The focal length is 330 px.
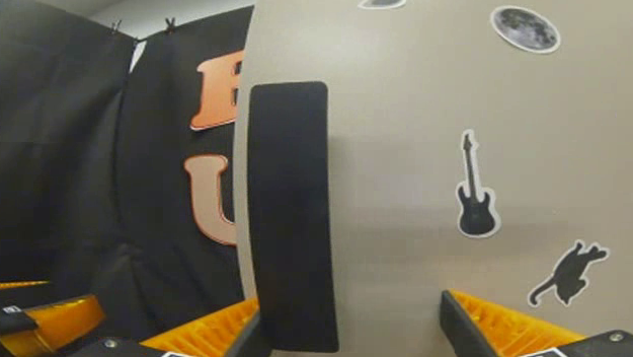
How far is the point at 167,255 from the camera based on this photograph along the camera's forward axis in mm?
873

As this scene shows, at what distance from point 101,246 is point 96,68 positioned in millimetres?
684

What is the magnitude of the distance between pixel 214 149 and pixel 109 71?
53.6cm

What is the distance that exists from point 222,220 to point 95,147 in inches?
20.19

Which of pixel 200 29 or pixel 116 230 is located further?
pixel 200 29

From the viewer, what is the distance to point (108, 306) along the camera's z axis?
816 mm

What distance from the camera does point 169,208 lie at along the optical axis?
35.30 inches

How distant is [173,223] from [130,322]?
0.414m

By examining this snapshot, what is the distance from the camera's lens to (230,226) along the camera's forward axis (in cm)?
89.6

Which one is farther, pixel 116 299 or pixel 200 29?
pixel 200 29

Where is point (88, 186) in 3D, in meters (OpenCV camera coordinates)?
(-0.739, 0.030, 0.846)

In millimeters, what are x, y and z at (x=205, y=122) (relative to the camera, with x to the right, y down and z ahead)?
(-341, -189, 920)

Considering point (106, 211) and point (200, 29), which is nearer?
point (106, 211)

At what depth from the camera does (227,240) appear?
35.10 inches

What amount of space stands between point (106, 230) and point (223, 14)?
0.918 meters

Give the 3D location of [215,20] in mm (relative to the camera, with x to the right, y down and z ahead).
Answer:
(-389, -641, 1005)

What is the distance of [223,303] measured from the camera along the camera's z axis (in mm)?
884

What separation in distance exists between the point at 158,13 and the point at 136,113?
1.406 metres

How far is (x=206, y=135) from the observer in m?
0.918

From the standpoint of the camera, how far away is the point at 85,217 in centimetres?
83.5

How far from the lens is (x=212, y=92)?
0.932 metres
